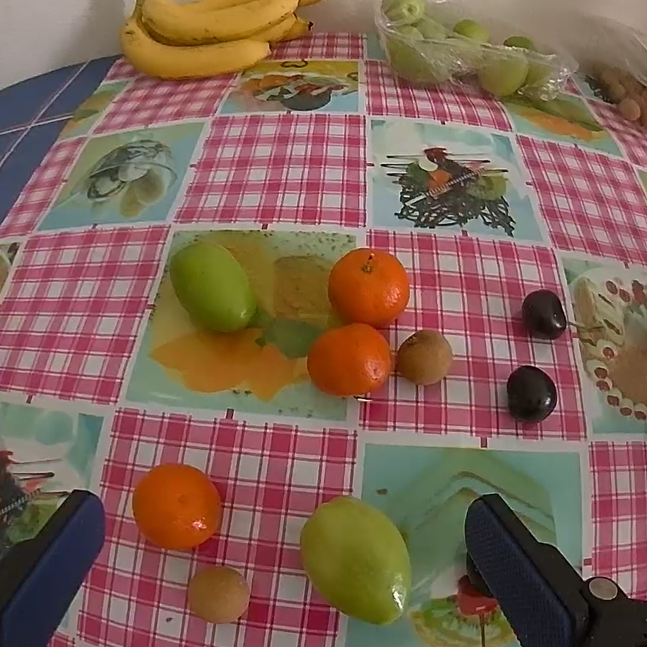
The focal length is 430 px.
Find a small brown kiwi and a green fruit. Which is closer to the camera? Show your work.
Small brown kiwi: at (424, 358), depth ≈ 18.7 cm
Green fruit: at (354, 553), depth ≈ 14.3 cm
Depths: 14.3 < 18.7
Answer: green fruit
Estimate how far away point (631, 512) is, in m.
0.159
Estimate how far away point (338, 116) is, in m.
0.298
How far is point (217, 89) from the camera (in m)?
0.341
